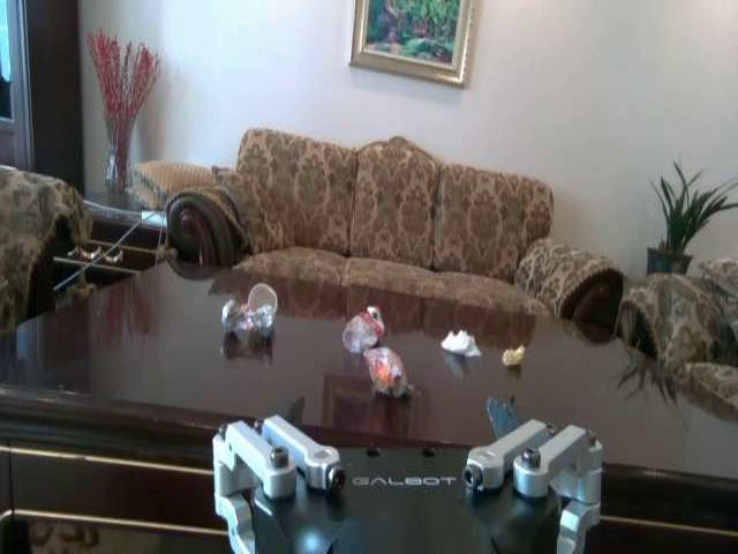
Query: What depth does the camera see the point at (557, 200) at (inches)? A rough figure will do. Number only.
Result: 111
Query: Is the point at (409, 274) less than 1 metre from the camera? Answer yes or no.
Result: no
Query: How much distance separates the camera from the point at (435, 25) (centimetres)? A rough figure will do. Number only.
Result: 264
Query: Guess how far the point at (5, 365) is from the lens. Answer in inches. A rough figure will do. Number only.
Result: 26
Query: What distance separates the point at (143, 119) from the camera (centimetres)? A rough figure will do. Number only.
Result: 266
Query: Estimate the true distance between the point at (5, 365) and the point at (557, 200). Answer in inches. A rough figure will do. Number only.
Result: 120
